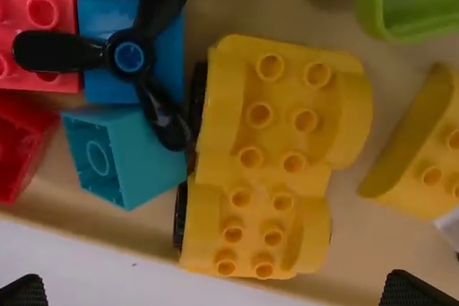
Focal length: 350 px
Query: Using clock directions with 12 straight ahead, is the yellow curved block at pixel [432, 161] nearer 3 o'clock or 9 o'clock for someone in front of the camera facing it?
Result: 9 o'clock
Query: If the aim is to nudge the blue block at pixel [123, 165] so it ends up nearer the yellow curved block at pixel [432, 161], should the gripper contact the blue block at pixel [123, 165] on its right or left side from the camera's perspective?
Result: left
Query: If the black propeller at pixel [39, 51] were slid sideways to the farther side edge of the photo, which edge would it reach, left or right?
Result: right
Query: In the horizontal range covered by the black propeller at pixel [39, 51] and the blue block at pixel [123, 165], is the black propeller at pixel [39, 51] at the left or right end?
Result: left
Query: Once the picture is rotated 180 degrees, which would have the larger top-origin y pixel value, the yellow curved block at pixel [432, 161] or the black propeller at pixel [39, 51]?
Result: the black propeller
